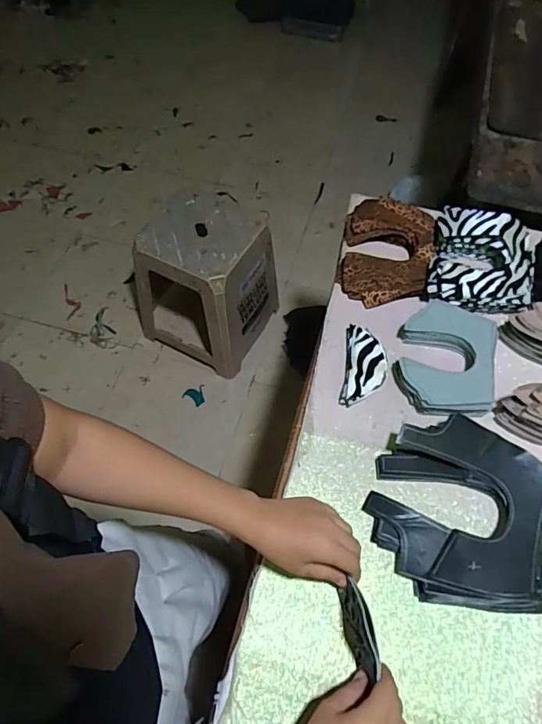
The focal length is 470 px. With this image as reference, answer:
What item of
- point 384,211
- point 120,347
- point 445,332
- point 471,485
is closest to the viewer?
point 471,485

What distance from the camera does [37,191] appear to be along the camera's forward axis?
174.7 cm

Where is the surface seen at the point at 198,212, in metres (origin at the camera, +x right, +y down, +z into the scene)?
(-0.193, -0.395, 1.246)

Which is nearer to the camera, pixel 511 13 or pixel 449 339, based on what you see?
pixel 449 339

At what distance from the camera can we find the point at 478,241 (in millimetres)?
688

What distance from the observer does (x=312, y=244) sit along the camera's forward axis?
1703 millimetres

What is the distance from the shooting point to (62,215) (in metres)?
1.712

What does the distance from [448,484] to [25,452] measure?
45.5 centimetres

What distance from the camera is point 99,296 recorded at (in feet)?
5.078

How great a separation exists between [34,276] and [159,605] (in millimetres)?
1464

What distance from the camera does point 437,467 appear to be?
547 millimetres

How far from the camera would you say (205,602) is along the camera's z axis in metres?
0.567

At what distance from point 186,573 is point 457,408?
38.0 cm

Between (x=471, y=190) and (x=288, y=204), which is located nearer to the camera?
(x=471, y=190)

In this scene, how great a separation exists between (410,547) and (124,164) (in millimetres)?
1794

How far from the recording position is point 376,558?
1.682 feet

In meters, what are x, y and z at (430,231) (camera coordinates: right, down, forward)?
(0.239, -0.196, 0.707)

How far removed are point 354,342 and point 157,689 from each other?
0.435 meters

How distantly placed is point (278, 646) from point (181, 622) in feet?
0.344

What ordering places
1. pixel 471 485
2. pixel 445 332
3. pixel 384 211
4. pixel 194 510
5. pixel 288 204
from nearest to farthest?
pixel 194 510 < pixel 471 485 < pixel 445 332 < pixel 384 211 < pixel 288 204

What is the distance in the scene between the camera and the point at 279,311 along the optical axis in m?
1.531

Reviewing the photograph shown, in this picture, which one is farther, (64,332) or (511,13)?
(64,332)

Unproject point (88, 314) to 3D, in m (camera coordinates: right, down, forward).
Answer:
(-0.594, -0.156, 1.524)
